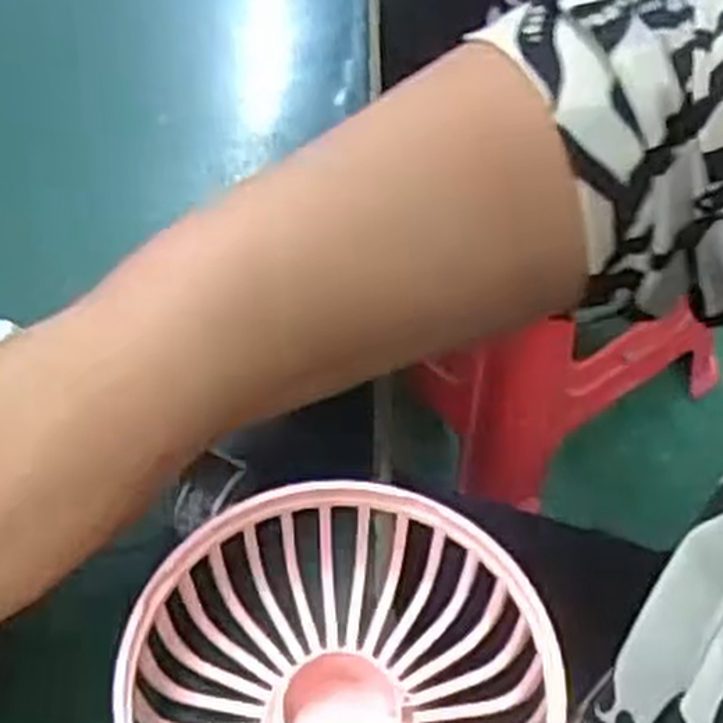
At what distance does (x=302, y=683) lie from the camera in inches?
9.98

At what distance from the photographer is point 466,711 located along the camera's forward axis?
0.250 metres

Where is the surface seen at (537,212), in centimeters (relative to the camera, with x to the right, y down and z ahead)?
(4.9, -4.2, 29.8)

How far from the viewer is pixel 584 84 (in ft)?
0.978

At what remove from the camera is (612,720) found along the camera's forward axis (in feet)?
1.024

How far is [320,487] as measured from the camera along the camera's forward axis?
0.824 ft

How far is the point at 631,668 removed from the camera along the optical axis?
0.310 m

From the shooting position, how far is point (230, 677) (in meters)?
0.251

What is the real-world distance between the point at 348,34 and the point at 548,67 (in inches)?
6.87

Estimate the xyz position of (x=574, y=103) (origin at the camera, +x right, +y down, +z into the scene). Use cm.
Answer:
(5.9, -7.2, 29.6)

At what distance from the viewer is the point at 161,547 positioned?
26.8cm

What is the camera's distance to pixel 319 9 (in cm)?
46.8

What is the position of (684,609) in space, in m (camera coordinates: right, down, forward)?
(0.088, 0.067, 0.299)
